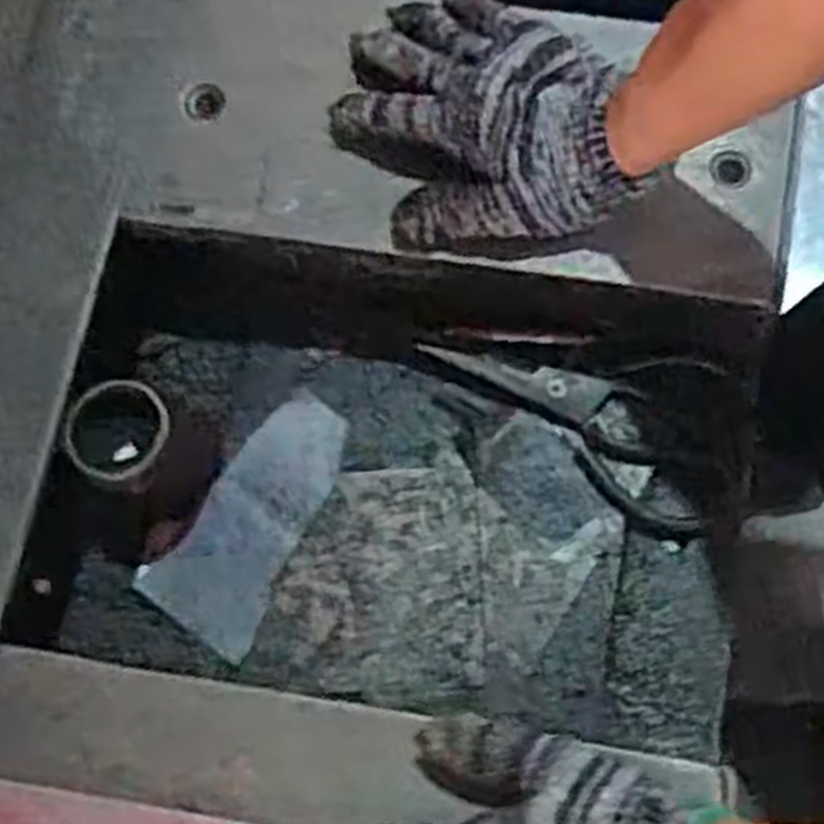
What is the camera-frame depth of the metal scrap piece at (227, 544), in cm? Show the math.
Opposite edges: (346, 423), (178, 626)
Physical size across the line of sight ≈ 15.6 cm
Size in the image = √((346 - 178)² + (626 - 423)²) = 264 px
Focal length ≈ 1080 px
Depth = focal length × physical size / size in the image = 1080 × 15.6 / 264 = 63.8 cm
